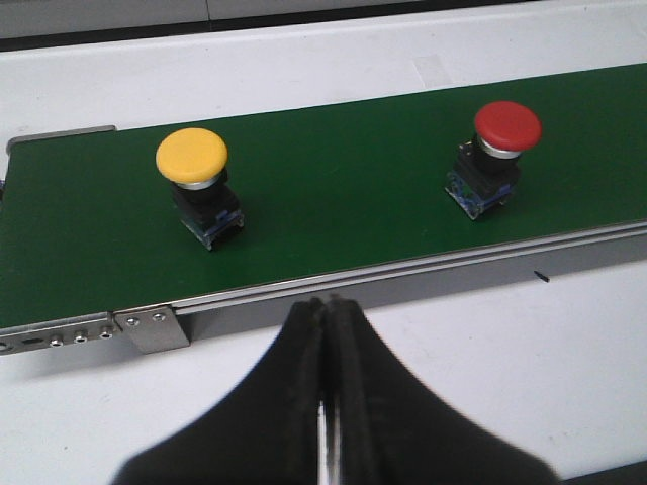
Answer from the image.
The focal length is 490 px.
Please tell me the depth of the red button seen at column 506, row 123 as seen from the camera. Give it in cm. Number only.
29
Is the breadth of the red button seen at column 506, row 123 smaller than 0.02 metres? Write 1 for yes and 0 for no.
0
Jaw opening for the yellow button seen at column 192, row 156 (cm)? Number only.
4
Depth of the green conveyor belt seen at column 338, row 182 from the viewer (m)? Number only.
0.36
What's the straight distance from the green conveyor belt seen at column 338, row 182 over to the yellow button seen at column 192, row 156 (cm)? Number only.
12
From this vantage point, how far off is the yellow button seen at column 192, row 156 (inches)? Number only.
10
